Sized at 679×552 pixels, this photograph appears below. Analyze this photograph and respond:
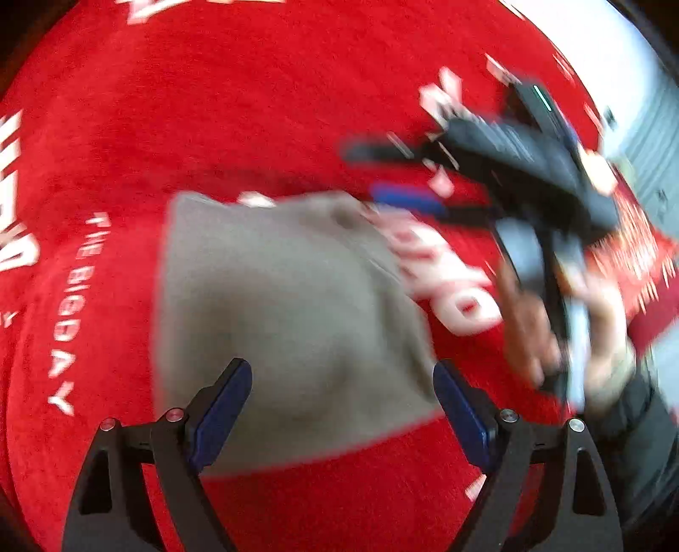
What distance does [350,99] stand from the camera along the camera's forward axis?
257mm

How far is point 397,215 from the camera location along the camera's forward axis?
0.40 metres

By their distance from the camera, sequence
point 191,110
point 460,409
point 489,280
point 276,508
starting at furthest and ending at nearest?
point 489,280
point 191,110
point 276,508
point 460,409

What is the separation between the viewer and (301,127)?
0.848 ft

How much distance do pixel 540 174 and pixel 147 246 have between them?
36.3cm

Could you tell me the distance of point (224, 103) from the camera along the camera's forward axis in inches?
8.27

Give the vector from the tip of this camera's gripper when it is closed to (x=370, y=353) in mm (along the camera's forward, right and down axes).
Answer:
(81, 22, 18)

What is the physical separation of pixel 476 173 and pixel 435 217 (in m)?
0.10

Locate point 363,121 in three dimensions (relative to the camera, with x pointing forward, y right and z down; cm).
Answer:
(27.9, 2.5, -21.1)

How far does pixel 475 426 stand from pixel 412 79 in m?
0.39

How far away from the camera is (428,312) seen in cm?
27.4

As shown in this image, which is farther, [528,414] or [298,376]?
[528,414]

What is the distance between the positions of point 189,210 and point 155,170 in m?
0.08

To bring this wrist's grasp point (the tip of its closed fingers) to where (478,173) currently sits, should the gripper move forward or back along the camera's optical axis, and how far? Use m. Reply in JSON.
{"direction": "back", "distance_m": 0.023}

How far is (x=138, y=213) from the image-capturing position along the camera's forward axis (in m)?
0.27

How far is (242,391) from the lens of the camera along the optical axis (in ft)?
0.34

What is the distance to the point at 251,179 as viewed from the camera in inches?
11.63

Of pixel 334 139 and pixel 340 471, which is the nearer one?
pixel 340 471

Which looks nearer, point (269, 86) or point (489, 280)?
point (269, 86)

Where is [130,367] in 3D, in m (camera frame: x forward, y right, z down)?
(0.157, -0.179, 0.064)

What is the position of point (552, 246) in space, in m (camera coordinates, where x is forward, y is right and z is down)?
(0.114, 0.120, -0.025)

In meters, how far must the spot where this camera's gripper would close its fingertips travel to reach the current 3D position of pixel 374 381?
0.08

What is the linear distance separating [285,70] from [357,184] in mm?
185

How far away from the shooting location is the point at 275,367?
183 mm

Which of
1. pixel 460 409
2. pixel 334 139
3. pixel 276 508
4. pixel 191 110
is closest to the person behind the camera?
pixel 460 409

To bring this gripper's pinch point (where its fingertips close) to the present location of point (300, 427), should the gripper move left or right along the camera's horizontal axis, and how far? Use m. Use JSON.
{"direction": "left", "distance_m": 0.030}

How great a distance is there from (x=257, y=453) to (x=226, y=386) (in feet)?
0.31
